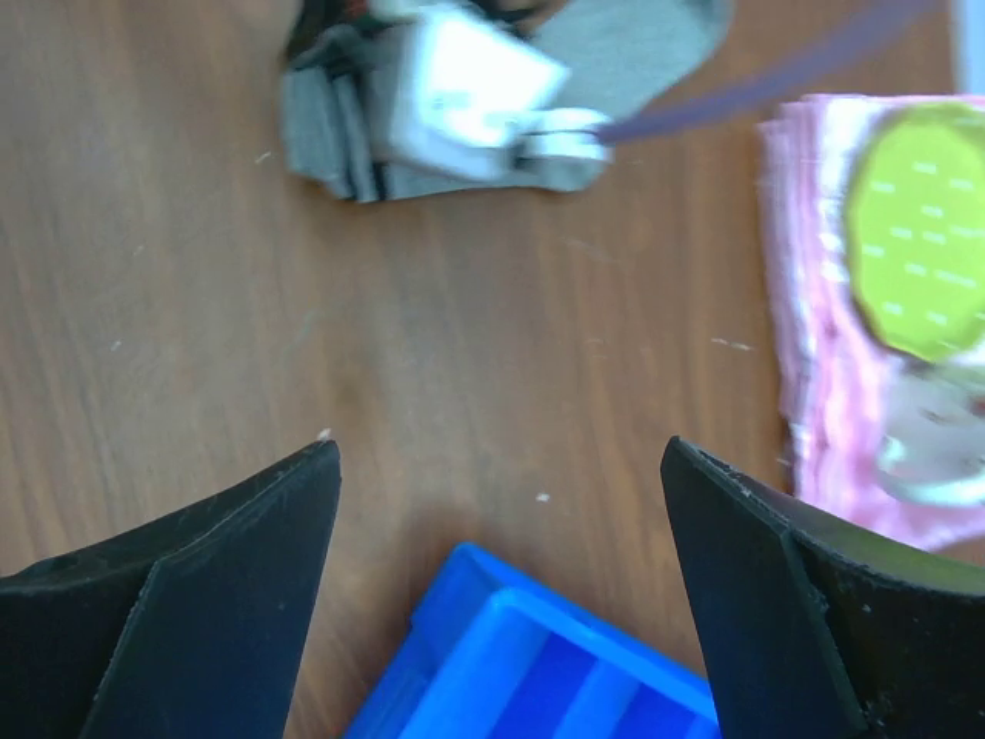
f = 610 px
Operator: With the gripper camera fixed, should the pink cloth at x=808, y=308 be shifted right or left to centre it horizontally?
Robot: left
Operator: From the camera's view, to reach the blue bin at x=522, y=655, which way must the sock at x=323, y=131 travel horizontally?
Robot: right
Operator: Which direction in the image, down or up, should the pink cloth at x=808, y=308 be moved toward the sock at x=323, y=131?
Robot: up
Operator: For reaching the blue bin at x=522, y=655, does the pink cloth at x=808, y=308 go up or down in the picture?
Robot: down
